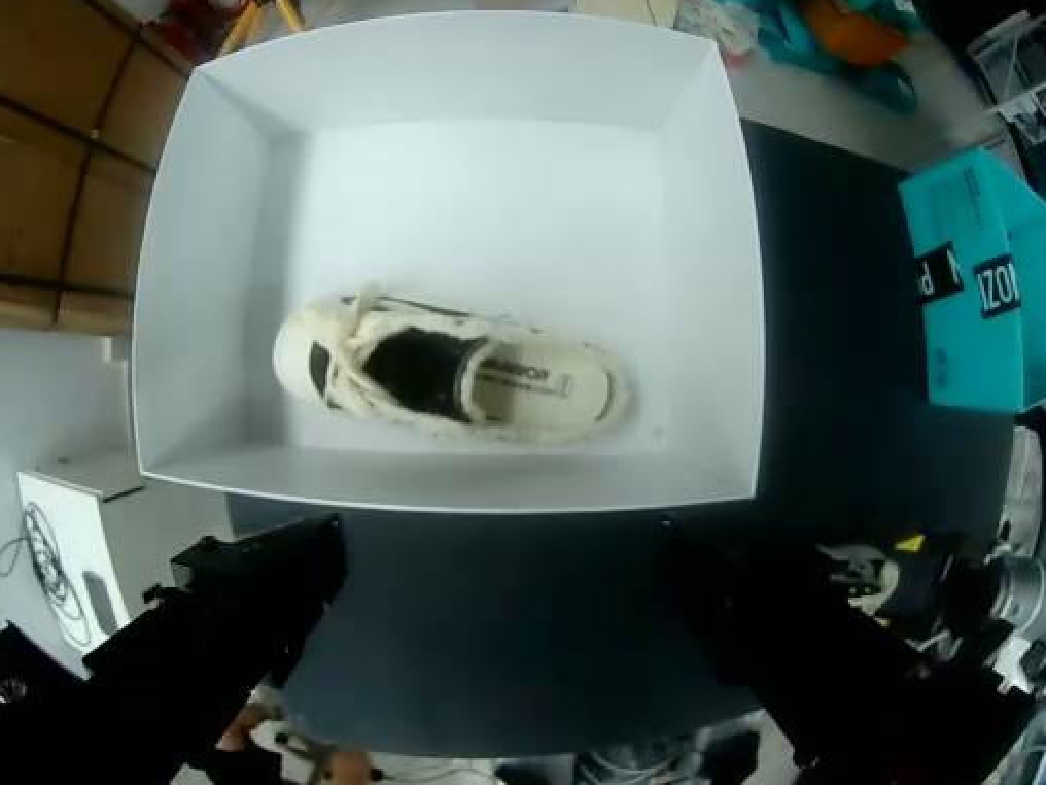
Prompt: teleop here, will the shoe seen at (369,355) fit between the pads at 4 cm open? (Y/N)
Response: N

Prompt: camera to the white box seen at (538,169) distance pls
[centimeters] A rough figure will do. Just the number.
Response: 34

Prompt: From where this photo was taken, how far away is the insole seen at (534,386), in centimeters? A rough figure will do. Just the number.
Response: 32

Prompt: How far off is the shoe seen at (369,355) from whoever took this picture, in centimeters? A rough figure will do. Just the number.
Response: 28

